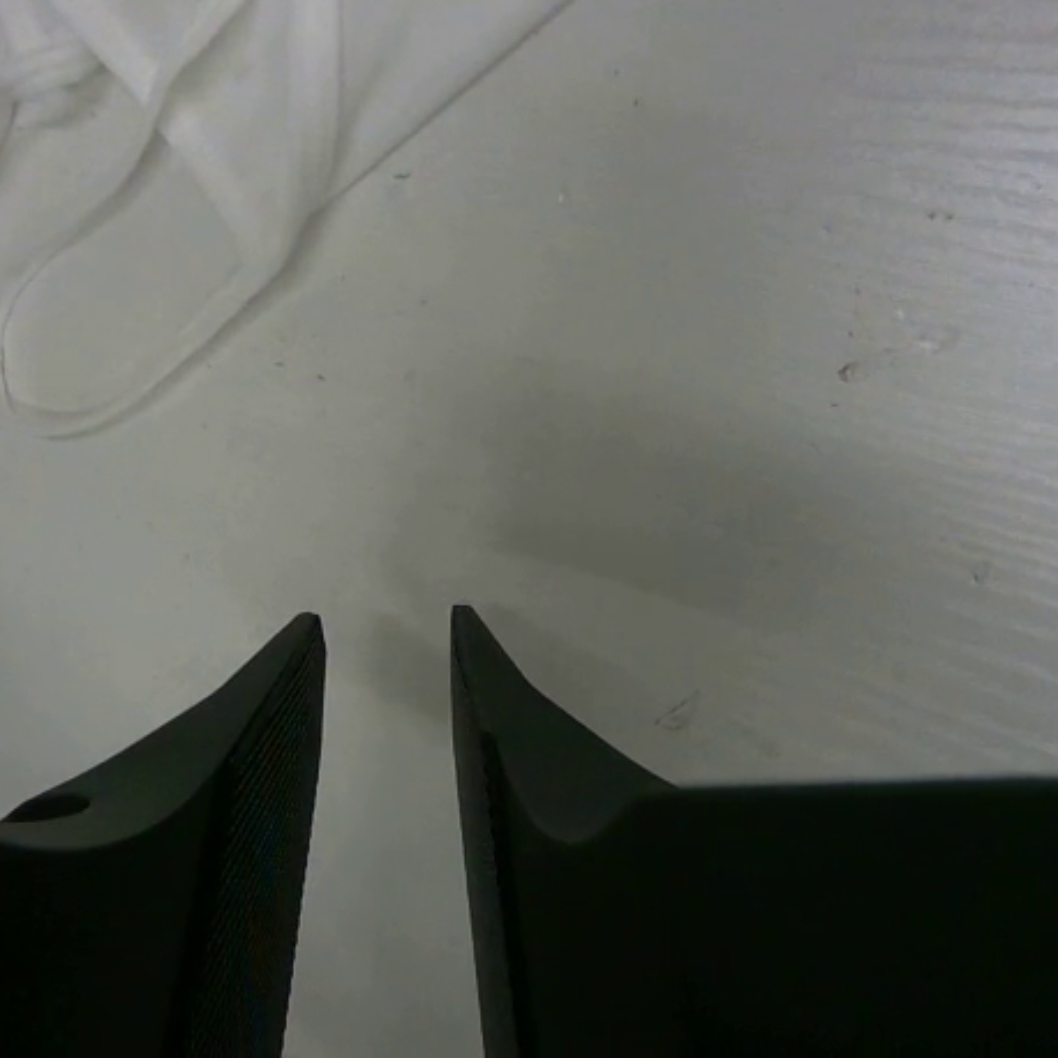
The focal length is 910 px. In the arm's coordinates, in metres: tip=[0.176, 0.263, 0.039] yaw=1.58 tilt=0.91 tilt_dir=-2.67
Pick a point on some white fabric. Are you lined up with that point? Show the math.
White fabric: pixel (285, 65)
Where the gripper would land if it went straight down: (448, 607)
Error right in the picture ≈ -0.030 m
Error up in the picture ≈ 0.101 m
Picture right, in the arm's axes = (cos(yaw), sin(yaw)) = (cos(1.58), sin(1.58)) = (-0.009, 1.000)
Picture up, in the arm's axes = (-sin(yaw), cos(yaw)) = (-1.000, -0.009)
Move = error right × picture right + error up × picture up = -0.030 × (-0.009, 1.000) + 0.101 × (-1.000, -0.009) = (-0.101, -0.031) m
Target = tip + move = (0.176, 0.263) + (-0.101, -0.031) = (0.075, 0.232) m
Length of the move = √((-0.101)² + (-0.031)²) = 0.106 m
Lined up (within 0.02 m)? 0.106 ≥ 0.02, so no
